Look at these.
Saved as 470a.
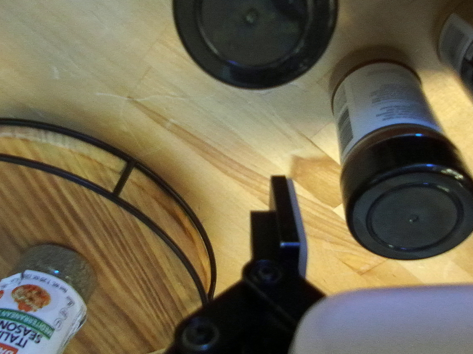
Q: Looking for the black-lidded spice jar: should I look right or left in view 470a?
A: right
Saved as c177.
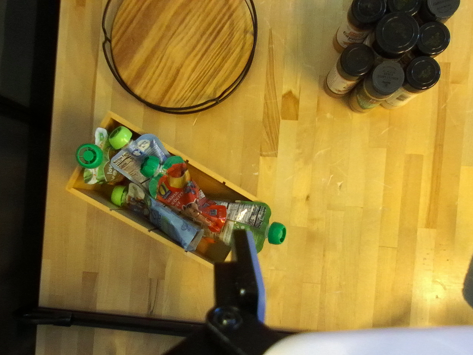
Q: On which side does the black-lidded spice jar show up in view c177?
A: right
